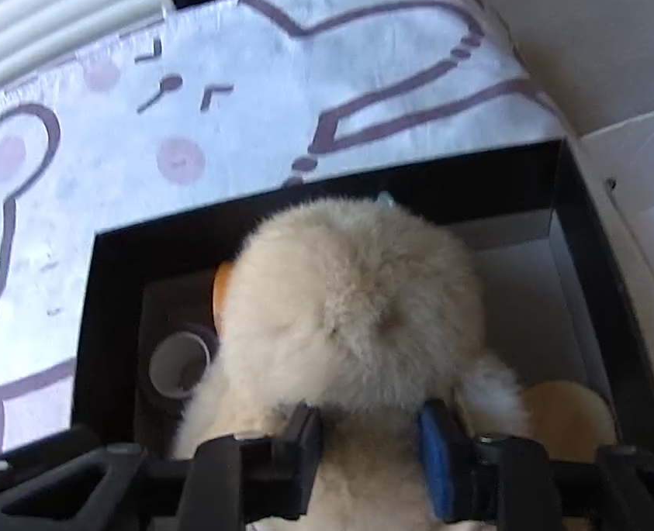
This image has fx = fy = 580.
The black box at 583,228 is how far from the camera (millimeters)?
194 millimeters.
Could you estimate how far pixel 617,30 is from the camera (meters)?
0.546 meters.
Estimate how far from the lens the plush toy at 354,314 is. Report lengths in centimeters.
15.0 centimeters.
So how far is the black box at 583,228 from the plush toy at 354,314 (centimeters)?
9.9 centimeters.
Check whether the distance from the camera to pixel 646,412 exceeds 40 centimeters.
No.
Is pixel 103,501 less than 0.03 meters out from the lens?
No.
